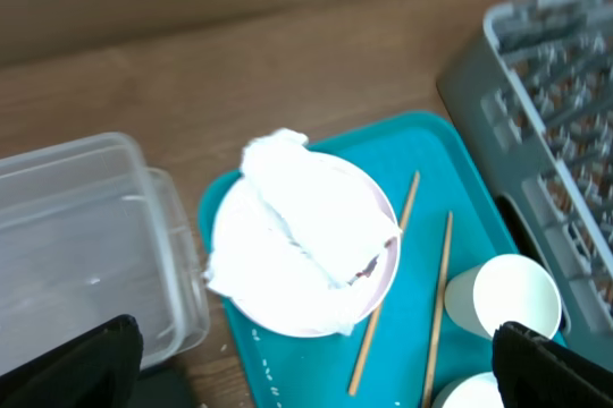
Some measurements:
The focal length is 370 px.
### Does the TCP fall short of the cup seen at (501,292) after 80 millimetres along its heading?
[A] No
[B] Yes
B

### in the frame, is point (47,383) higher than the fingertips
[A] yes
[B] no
B

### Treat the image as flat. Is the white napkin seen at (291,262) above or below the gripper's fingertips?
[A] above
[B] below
A

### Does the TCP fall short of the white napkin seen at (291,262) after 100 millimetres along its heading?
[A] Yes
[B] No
A

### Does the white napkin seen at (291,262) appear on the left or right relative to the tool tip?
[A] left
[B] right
A

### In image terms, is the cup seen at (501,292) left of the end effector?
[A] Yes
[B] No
B

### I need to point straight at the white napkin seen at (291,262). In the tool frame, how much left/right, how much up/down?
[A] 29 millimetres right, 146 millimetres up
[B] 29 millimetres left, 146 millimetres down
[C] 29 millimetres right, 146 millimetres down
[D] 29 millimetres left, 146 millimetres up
B

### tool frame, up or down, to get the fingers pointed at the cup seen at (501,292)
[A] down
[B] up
A

